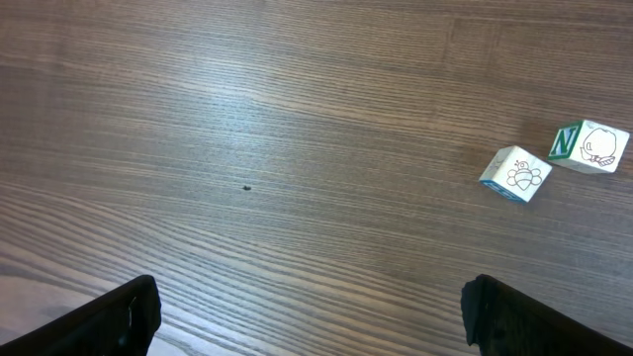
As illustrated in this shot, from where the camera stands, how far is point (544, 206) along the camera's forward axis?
25.1 centimetres

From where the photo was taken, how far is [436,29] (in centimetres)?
26.4

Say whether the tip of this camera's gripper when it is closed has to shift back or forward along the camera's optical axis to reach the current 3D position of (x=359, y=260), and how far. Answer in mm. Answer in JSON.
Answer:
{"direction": "forward", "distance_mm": 179}

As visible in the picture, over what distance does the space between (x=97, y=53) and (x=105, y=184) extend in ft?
0.424

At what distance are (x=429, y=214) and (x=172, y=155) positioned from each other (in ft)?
0.777

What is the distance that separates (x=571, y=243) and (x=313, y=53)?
0.853ft

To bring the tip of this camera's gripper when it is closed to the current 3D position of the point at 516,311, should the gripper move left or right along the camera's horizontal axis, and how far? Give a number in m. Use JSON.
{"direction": "right", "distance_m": 0.048}

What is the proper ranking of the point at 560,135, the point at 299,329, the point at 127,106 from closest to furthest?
the point at 560,135, the point at 299,329, the point at 127,106

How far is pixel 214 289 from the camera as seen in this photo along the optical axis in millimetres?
294

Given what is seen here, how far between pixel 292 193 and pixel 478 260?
0.163 meters

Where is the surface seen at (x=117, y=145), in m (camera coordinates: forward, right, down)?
(0.309, -0.194, -0.032)

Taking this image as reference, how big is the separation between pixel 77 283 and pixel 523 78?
44.9 centimetres

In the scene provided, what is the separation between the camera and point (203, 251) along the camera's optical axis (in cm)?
29.6

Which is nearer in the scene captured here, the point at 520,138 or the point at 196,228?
the point at 520,138

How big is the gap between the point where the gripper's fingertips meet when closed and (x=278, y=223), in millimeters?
192

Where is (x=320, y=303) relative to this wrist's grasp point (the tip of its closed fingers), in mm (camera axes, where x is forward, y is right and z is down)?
(184, 4, 74)

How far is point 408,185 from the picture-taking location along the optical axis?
0.267 m

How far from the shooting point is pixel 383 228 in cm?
27.1

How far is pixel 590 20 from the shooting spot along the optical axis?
24.6cm

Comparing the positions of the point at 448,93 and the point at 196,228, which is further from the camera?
the point at 196,228

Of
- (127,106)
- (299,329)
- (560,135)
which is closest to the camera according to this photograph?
(560,135)

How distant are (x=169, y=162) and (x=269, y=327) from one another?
0.178 meters

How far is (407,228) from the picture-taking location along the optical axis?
268mm

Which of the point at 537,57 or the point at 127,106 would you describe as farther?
the point at 127,106

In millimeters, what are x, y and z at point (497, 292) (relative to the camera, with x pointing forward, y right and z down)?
(83, 47, 30)

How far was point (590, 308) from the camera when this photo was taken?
24.6cm

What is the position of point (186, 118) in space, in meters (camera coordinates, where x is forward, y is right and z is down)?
(0.298, -0.122, -0.057)
